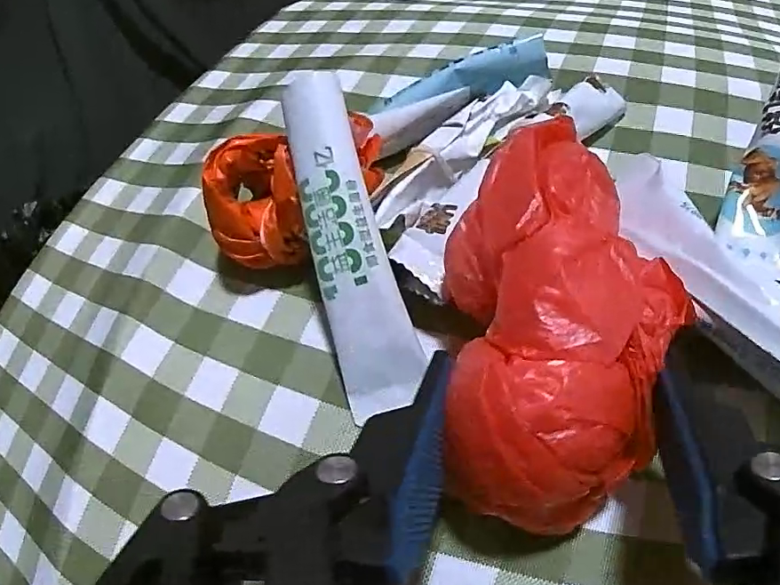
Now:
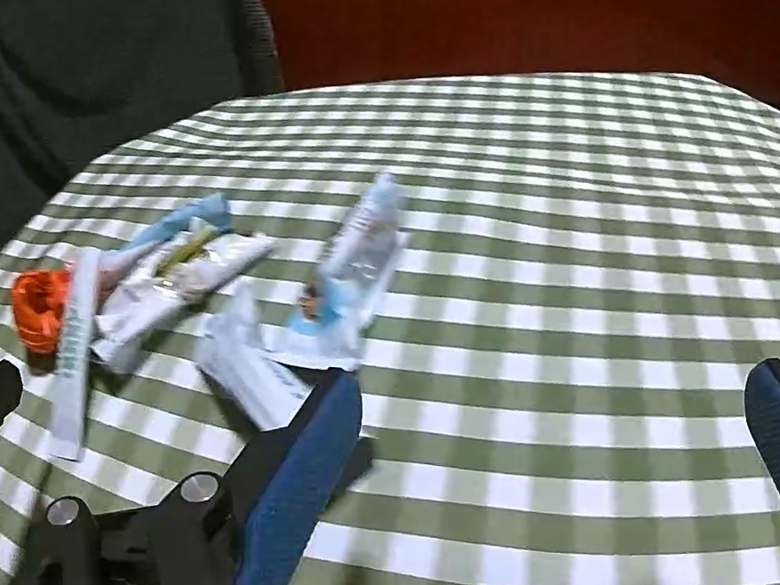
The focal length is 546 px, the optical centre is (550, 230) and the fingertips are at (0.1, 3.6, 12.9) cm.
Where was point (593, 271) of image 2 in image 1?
out of view
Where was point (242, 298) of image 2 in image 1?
[663, 176]
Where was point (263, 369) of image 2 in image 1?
[770, 288]
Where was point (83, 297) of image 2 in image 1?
[349, 161]
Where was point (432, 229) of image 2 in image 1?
out of view
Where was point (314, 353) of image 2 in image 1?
out of view
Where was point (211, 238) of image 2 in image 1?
[552, 91]
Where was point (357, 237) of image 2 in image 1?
out of view
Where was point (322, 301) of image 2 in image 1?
out of view
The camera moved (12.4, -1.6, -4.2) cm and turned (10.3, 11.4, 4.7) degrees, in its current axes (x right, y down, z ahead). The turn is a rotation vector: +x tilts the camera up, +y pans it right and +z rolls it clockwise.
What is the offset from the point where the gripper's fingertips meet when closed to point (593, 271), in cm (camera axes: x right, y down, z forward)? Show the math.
In image 1: out of view, so can't triangulate
Depth by eye ≈ 25.8 cm
Right of the camera = (x - centre x) × depth / focal length = (593 - 550) × 25.8 / 546 = 2.0 cm
Down from the camera = (y - centre y) × depth / focal length = (271 - 230) × 25.8 / 546 = 1.9 cm
Offset = (right, down, depth) - fingertips = (2.0, 1.9, 25.8) - (0.1, 3.6, 12.9) = (1.9, -1.7, 12.9) cm
Between the fingers? no
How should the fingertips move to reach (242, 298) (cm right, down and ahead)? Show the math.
In image 1: (663, 176)
Lens distortion: too large to triangulate
Depth by eye ≈ 19.3 cm
Right of the camera ≈ -12.4 cm
Down from the camera ≈ 2.7 cm
Offset = (right, down, depth) - fingertips = (-12.4, 2.7, 19.3) - (0.1, 3.6, 12.9) = (-12.5, -0.9, 6.4) cm
Between the fingers? no
